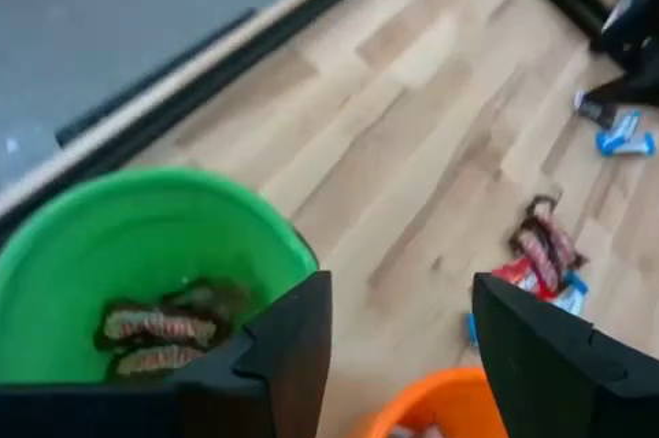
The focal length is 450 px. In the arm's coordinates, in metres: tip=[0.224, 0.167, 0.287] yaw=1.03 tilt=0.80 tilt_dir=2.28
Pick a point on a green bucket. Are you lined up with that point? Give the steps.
Green bucket: at (151, 229)
Where the gripper would land if it went straight down: (266, 369)
Error right in the image ≈ -0.094 m
Error up in the image ≈ 0.080 m
Image right, in the arm's axes = (cos(yaw), sin(yaw)) = (cos(1.03), sin(1.03)) = (0.515, 0.857)
Image up, in the arm's axes = (-sin(yaw), cos(yaw)) = (-0.857, 0.515)
Move = error right · image right + error up · image up = -0.094 · (0.515, 0.857) + 0.080 · (-0.857, 0.515) = (-0.117, -0.039) m
Target = tip + move = (0.224, 0.167) + (-0.117, -0.039) = (0.107, 0.128) m
Length of the move = √((-0.117)² + (-0.039)²) = 0.123 m
Lined up (within 0.02 m)? 0.123 ≥ 0.02, so no
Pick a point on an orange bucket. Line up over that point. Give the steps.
Orange bucket: at (447, 400)
Where the gripper would land if it went straight down: (266, 369)
Error right in the image ≈ 0.111 m
Error up in the image ≈ -0.024 m
Image right, in the arm's axes = (cos(yaw), sin(yaw)) = (cos(1.03), sin(1.03)) = (0.515, 0.857)
Image up, in the arm's axes = (-sin(yaw), cos(yaw)) = (-0.857, 0.515)
Move = error right · image right + error up · image up = 0.111 · (0.515, 0.857) + (-0.024) · (-0.857, 0.515) = (0.078, 0.083) m
Target = tip + move = (0.224, 0.167) + (0.078, 0.083) = (0.302, 0.250) m
Length of the move = √(0.078² + 0.083²) = 0.114 m
Lined up before the move (within 0.02 m)? 0.114 ≥ 0.02, so no
